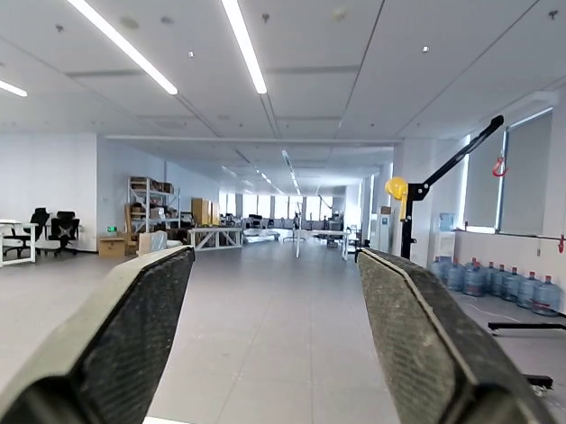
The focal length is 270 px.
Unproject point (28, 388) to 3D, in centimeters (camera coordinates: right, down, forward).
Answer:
(-4.0, 2.8, 4.0)

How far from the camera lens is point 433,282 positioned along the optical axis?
6.5cm

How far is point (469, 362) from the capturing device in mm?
48

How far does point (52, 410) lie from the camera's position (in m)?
0.042

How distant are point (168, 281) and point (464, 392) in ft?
0.236

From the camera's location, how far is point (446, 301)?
6.0cm

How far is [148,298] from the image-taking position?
0.066 m

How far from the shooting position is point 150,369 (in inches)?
2.60

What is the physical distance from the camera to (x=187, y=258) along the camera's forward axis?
0.301 ft

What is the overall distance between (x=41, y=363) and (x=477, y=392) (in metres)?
0.074

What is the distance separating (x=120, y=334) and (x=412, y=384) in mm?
66

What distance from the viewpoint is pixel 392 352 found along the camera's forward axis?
0.069m

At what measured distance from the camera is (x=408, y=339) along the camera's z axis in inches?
2.45

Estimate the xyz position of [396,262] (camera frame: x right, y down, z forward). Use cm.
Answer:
(3.1, 1.4, 7.4)

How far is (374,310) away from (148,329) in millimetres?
63

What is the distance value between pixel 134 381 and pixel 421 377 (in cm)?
6.4

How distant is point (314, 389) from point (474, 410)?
58.56 inches

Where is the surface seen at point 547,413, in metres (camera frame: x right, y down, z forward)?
(0.043, 0.032, 0.041)
